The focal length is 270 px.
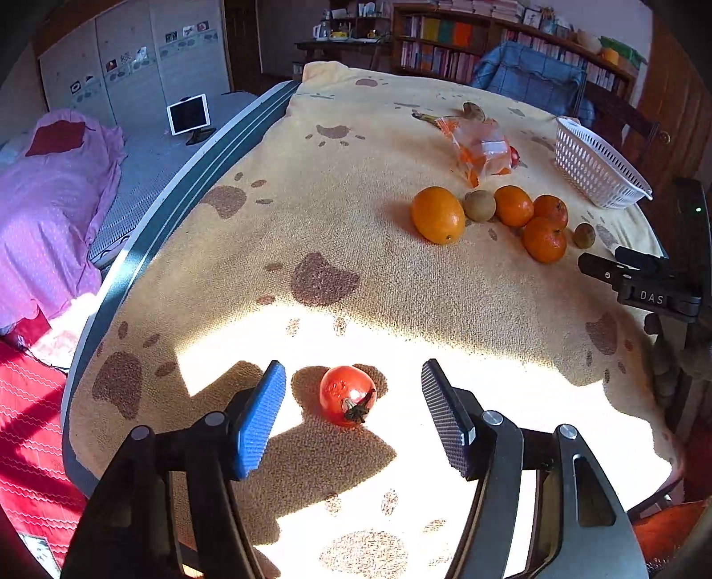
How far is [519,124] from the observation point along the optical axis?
1.210 feet

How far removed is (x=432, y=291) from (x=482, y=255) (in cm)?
5.9

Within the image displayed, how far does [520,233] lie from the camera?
212 mm

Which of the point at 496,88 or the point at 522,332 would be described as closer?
the point at 522,332

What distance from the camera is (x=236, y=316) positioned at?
6.09 inches

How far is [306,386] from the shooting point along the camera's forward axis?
5.33 inches

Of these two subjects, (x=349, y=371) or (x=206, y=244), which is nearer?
(x=349, y=371)

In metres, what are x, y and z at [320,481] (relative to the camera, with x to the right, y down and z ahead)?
(-0.015, 0.088, 0.106)

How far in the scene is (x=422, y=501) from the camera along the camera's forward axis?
10.0cm

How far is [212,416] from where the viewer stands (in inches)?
2.88

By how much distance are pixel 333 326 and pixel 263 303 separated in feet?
0.15

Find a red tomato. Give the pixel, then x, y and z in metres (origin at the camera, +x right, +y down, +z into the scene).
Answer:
(342, 392), at (-0.005, 0.042, 0.111)

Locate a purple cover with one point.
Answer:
[53, 200]

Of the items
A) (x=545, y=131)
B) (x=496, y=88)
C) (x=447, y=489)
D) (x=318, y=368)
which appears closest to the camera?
(x=447, y=489)

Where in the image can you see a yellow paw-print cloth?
[337, 222]

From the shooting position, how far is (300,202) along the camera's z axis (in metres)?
0.22

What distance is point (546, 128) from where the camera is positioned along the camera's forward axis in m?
0.38

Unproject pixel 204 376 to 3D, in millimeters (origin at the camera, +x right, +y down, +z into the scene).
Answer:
(-82, 45, 131)

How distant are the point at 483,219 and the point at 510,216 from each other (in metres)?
0.02

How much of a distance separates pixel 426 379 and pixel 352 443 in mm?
49
